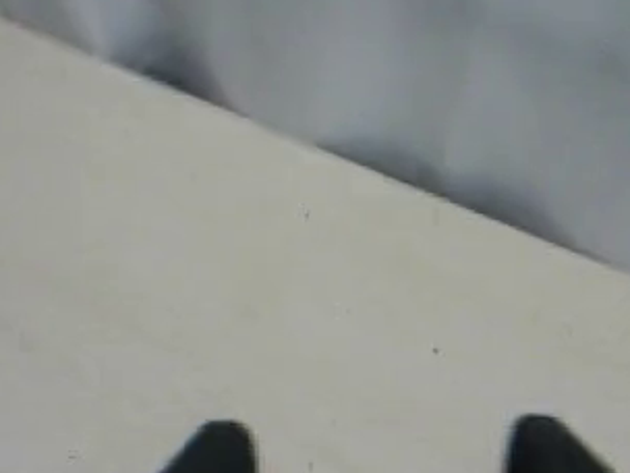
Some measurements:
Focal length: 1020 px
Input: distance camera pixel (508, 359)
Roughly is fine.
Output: 0.48 m, roughly.
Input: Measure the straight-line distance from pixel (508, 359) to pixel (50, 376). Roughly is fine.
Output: Straight line: 0.21 m.
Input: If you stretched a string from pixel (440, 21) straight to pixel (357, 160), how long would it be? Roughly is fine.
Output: That's roughly 0.11 m.
